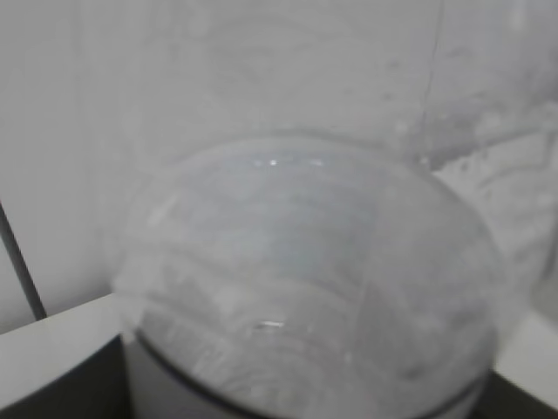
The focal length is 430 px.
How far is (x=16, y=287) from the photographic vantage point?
273 millimetres

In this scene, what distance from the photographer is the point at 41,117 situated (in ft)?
0.77

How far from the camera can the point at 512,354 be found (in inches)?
10.21

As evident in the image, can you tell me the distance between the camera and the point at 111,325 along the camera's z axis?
288 millimetres

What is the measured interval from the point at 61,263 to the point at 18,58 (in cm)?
13.1

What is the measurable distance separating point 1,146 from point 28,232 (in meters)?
0.06

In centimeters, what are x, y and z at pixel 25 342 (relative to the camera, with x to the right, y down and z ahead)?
(-16.2, 9.4, 27.7)

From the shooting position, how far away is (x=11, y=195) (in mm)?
244

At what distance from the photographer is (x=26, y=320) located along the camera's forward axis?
0.948 feet

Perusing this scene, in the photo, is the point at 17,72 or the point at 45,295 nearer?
the point at 17,72

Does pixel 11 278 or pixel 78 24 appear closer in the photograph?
pixel 78 24

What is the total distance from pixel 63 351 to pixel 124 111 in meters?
0.15

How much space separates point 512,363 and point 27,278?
0.985 ft

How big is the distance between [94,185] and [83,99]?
0.05 meters

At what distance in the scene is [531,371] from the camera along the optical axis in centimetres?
24.9

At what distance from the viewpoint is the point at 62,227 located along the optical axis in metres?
0.27

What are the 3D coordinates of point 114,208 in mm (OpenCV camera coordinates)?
(-102, 8, 269)

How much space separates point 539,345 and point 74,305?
305 millimetres

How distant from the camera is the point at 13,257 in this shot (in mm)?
262

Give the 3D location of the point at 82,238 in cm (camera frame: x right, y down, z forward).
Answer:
(-12.8, 2.8, 28.1)
